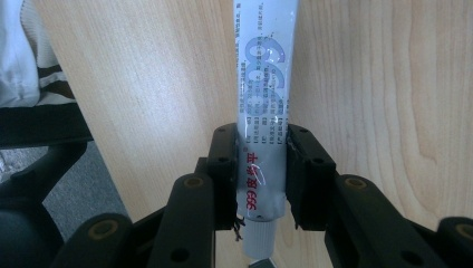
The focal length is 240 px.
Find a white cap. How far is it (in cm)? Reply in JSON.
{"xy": [258, 230], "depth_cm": 9.5}
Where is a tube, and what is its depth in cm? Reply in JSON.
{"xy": [264, 18], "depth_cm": 8.2}
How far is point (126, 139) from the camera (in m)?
0.180
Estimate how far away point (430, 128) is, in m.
0.190
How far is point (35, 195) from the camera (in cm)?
28.3
